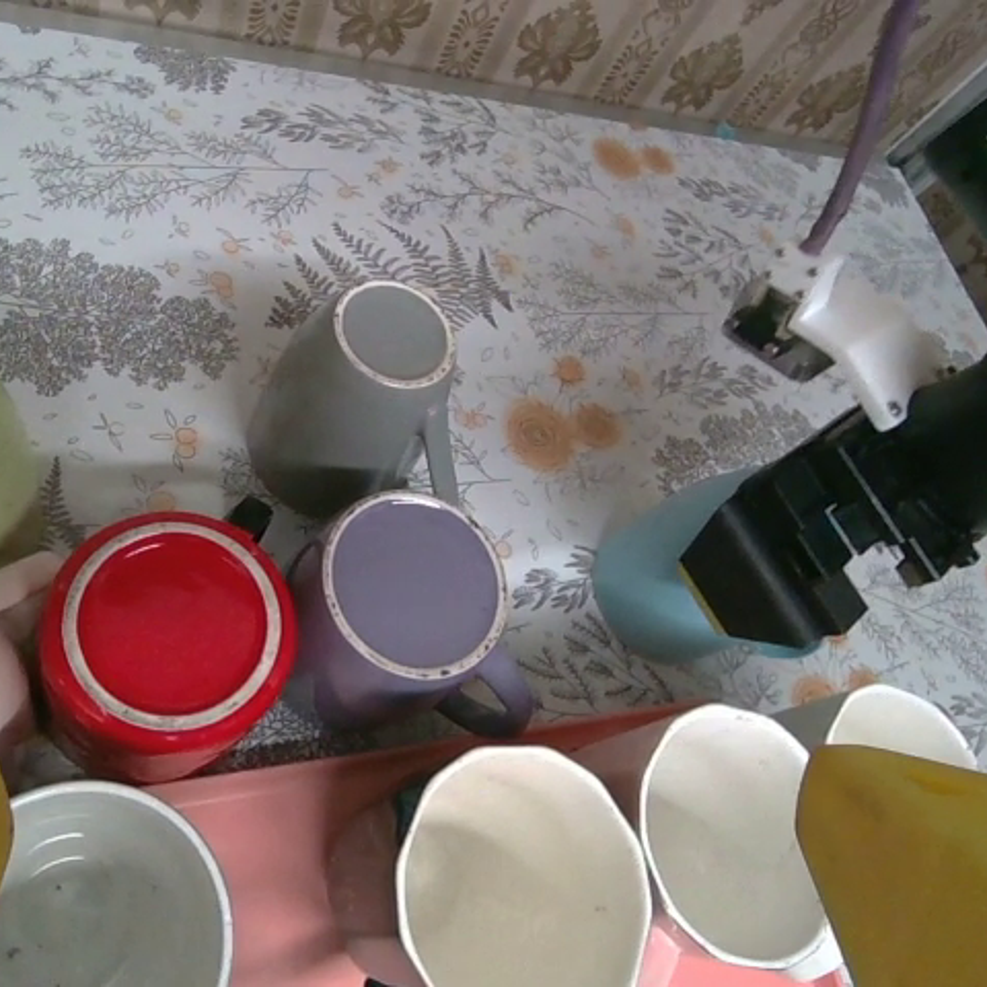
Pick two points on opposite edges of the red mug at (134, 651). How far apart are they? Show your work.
Physical span ~ 8.2 cm
Edges: (40, 670), (296, 619)
Span in the image = sqrt((296 - 40)**2 + (670 - 619)**2) = 261 px
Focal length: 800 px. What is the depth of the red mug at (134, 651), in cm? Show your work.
Depth = focal length * physical span / span in the image = 800 * 8.2 / 261 = 25.1 cm
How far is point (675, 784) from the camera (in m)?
0.33
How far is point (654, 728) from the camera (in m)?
0.28
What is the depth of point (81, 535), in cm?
34.7
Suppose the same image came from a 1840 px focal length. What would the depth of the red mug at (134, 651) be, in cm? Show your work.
Depth = focal length * physical span / span in the image = 1840 * 8.2 / 261 = 57.8 cm
